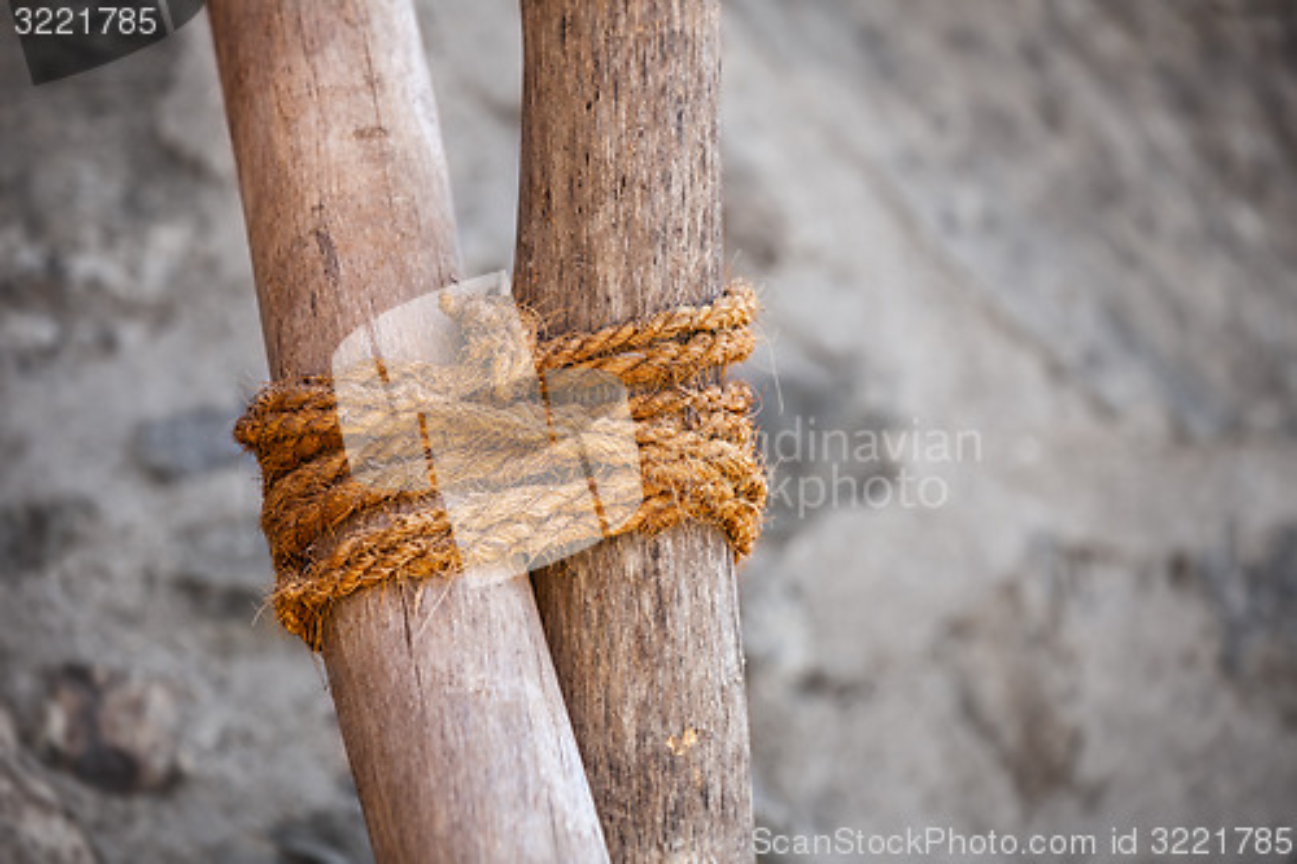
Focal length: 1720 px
Looking through the camera, the natural fiber rope at (416, 522) is about 0.473 m away.
The depth of point (491, 631) is 0.475 m.
The depth of point (408, 208) is 0.509 m.
The z-distance from the camera to point (369, 341) is 0.489 m.
